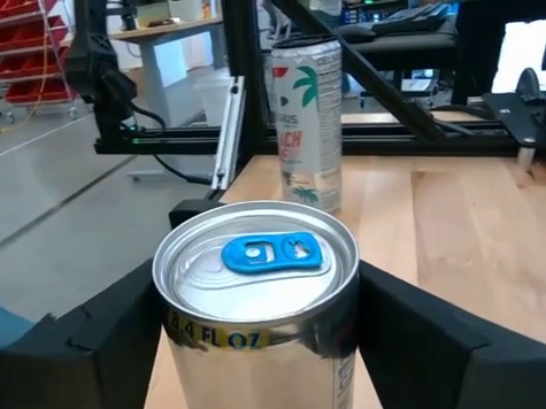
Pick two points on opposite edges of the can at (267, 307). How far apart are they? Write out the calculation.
Actual size ≈ 4.4 cm
Opposite edges: (167, 307), (356, 307)
Apparent size = 356 − 167 = 189 px
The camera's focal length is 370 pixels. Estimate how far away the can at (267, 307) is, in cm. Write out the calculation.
Distance from the camera = focal length × actual size ÷ apparent size = 370 × 4.4 ÷ 189 = 8.6 cm
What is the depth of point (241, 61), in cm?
46.4
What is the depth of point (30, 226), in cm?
225.9
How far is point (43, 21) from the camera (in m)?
4.241
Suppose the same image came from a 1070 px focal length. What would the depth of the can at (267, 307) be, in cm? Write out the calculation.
Distance from the camera = focal length × actual size ÷ apparent size = 1070 × 4.4 ÷ 189 = 24.9 cm
